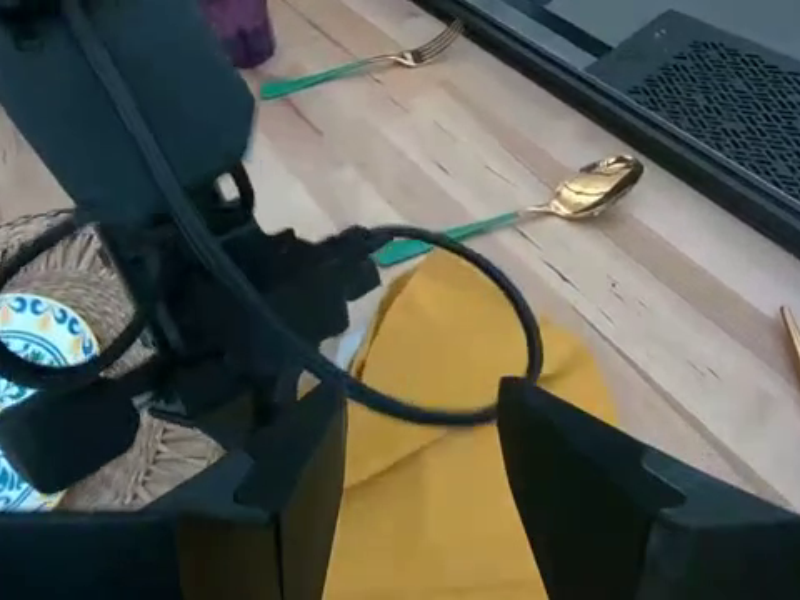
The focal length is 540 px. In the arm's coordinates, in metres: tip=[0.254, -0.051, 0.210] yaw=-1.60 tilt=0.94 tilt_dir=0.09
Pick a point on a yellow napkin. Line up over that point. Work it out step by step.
Yellow napkin: at (430, 544)
Where the gripper would land: (453, 556)
Gap right in the image ≈ -0.012 m
Gap up in the image ≈ 0.006 m
Image right, in the arm's axes = (cos(yaw), sin(yaw)) = (cos(-1.60), sin(-1.60)) = (-0.029, -1.000)
Image up, in the arm's axes = (-sin(yaw), cos(yaw)) = (1.000, -0.029)
Move = gap right × image right + gap up × image up = -0.012 × (-0.029, -1.000) + 0.006 × (1.000, -0.029) = (0.006, 0.012) m
Goal = tip + move = (0.254, -0.051) + (0.006, 0.012) = (0.260, -0.039) m
Distance to move = √(0.006² + 0.012²) = 0.013 m
Lined up already (within 0.02 m)? 0.013 < 0.02, so yes
